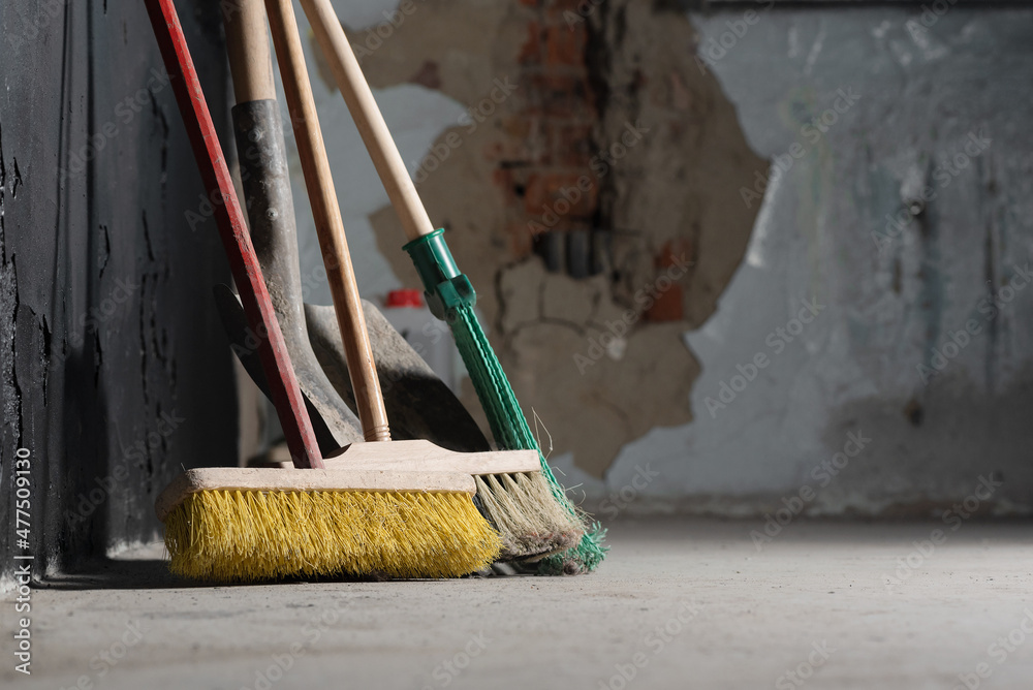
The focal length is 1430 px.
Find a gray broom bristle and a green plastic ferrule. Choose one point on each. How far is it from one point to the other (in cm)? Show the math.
Gray broom bristle: pixel (527, 515), depth ≈ 133.8 cm
Green plastic ferrule: pixel (440, 276), depth ≈ 146.6 cm
Offset in the image plane ≈ 24.6 cm
Depth offset = 146.6 - 133.8 = 12.8 cm
Straight-line distance = sqrt(offset in the image plane^2 + depth offset^2) = sqrt(24.6^2 + 12.8^2) = 27.7 cm
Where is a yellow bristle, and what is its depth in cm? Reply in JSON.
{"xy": [326, 536], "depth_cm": 122.9}
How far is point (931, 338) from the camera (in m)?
1.984
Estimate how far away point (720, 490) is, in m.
1.987
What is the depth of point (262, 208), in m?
1.510
